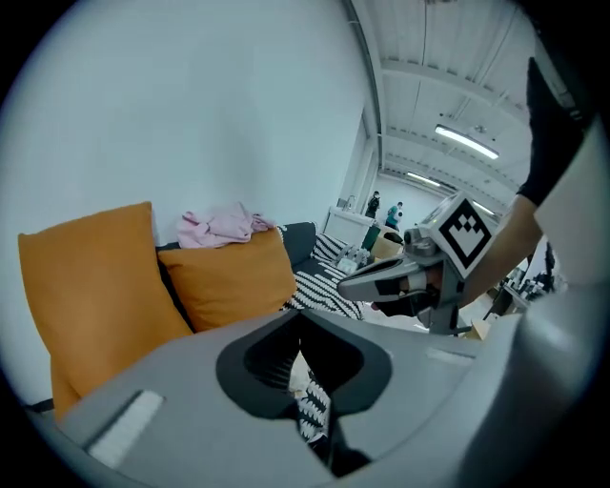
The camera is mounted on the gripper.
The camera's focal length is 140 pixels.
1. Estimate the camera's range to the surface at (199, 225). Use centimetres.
39.7 centimetres
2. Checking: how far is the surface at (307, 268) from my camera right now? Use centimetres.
102.2 centimetres
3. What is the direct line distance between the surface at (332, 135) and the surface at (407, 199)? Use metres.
4.709 metres
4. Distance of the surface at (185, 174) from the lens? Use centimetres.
35.1 centimetres
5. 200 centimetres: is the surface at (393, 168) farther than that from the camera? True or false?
True
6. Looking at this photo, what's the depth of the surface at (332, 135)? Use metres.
1.023 metres
